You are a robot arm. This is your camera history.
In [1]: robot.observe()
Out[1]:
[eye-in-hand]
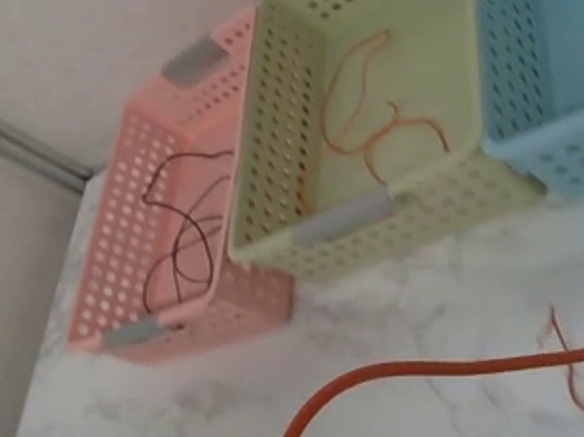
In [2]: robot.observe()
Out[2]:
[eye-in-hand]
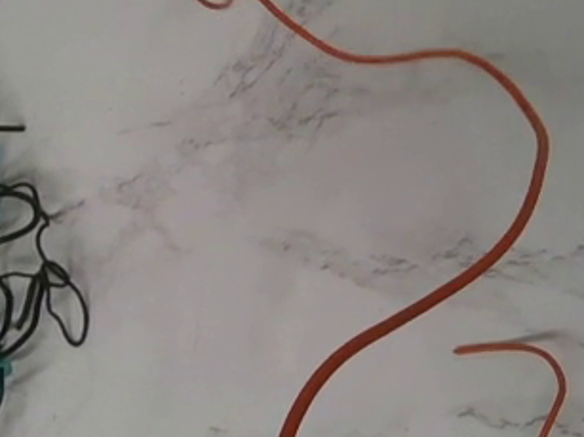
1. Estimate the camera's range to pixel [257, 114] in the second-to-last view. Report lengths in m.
0.605
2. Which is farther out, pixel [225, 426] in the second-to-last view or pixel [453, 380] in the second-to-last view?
pixel [225, 426] in the second-to-last view
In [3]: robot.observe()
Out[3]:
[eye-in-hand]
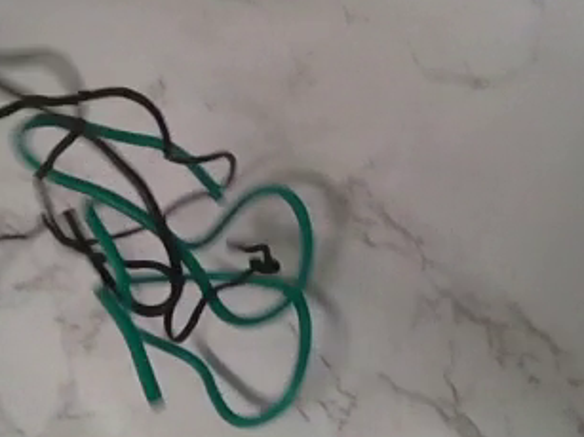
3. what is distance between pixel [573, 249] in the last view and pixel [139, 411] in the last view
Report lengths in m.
0.125
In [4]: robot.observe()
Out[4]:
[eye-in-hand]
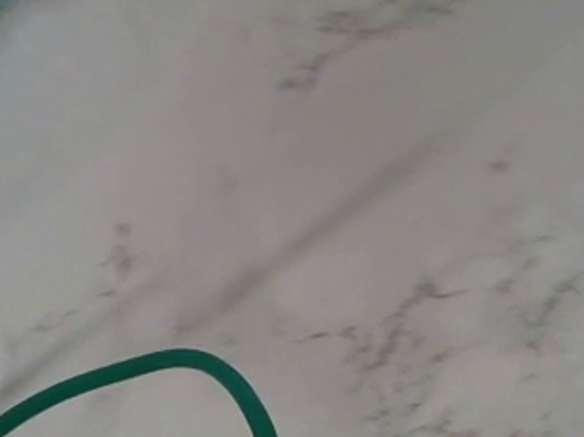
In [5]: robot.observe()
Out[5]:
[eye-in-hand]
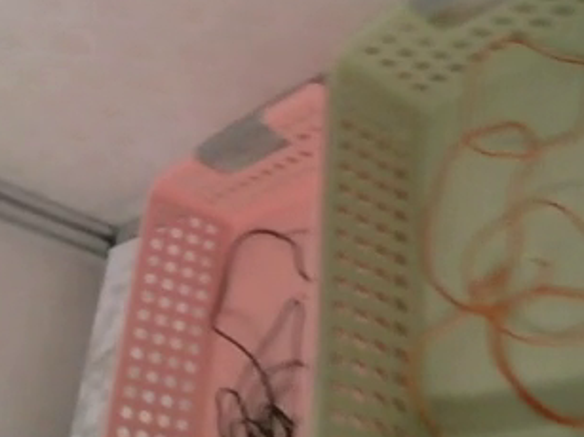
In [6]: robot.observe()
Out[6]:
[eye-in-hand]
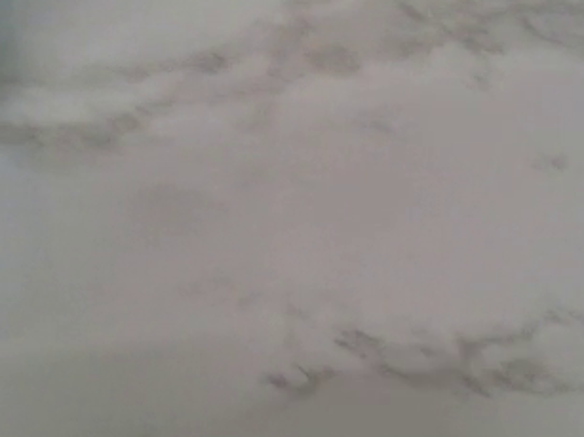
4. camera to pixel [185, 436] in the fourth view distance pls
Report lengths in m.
0.213
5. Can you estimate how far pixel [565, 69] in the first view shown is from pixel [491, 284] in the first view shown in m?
0.149
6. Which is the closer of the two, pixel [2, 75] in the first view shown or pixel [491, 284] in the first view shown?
pixel [491, 284] in the first view shown
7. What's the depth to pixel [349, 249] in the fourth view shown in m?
0.202
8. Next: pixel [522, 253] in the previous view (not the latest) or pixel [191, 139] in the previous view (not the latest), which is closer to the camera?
pixel [522, 253] in the previous view (not the latest)
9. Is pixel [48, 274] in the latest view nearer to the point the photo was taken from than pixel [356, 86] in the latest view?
Yes
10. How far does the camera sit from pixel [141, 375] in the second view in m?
0.286
